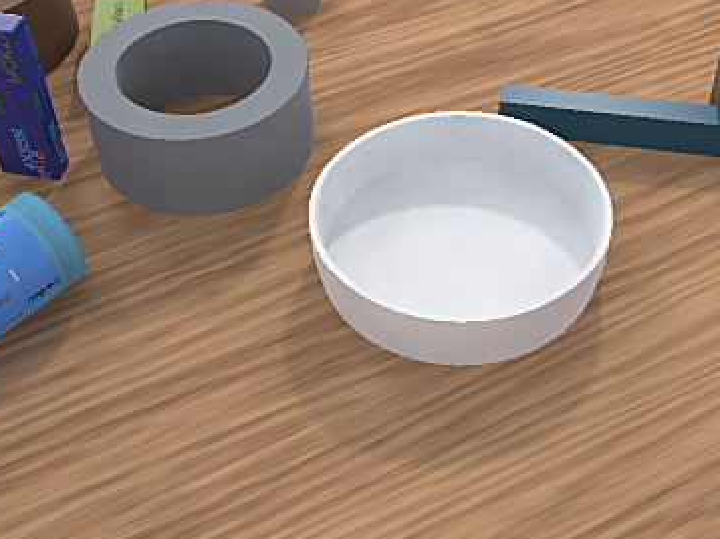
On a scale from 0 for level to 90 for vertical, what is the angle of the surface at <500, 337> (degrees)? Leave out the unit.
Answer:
86
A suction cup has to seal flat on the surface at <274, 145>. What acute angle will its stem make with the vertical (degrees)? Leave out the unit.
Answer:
90
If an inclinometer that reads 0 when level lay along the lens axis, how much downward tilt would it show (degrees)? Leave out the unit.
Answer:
47
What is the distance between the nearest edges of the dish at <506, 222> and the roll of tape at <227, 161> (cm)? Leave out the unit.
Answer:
3.0
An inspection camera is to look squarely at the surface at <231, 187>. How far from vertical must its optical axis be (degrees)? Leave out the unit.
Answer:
90
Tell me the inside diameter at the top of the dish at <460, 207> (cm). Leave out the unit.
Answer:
12.9
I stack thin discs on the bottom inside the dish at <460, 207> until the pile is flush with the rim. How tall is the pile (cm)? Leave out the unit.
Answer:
2.6
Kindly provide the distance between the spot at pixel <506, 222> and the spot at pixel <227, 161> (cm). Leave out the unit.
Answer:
13.4
